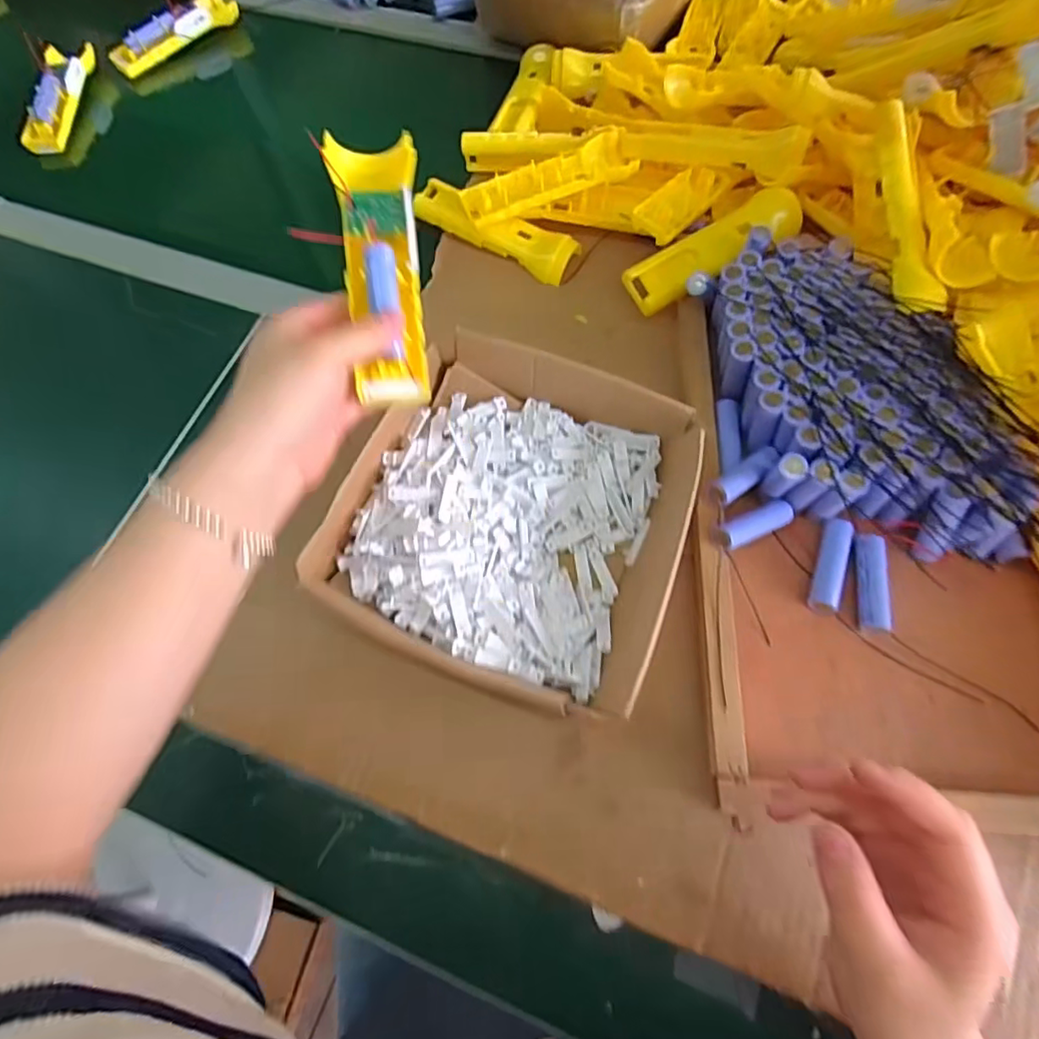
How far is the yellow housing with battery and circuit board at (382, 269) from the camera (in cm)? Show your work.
Edge pixels: (368, 153), (384, 405)
Real size ~ 15.4 cm
Size in pixels = sqrt((384 - 368)**2 + (405 - 153)**2) = 253 px
Focal length ~ 580 px
Distance from the camera = focal length * real size / size in pixels = 580 * 15.4 / 253 = 35.3 cm
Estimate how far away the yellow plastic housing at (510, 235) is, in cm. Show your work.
Edge pixels: (423, 190), (569, 266)
Real size ~ 15.5 cm
Size in pixels = sqrt((569 - 423)**2 + (266 - 190)**2) = 165 px
Distance from the camera = focal length * real size / size in pixels = 580 * 15.5 / 165 = 54.5 cm
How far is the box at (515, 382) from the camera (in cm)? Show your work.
Edge pixels: (342, 479), (669, 602)
Real size ~ 25.3 cm
Size in pixels = sqrt((669 - 342)**2 + (602 - 479)**2) = 349 px
Distance from the camera = focal length * real size / size in pixels = 580 * 25.3 / 349 = 42.0 cm
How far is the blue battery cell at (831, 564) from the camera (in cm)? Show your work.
Edge pixels: (842, 518), (821, 609)
Real size ~ 6.5 cm
Size in pixels = sqrt((842 - 821)**2 + (609 - 518)**2) = 93 px
Distance from the camera = focal length * real size / size in pixels = 580 * 6.5 / 93 = 40.5 cm
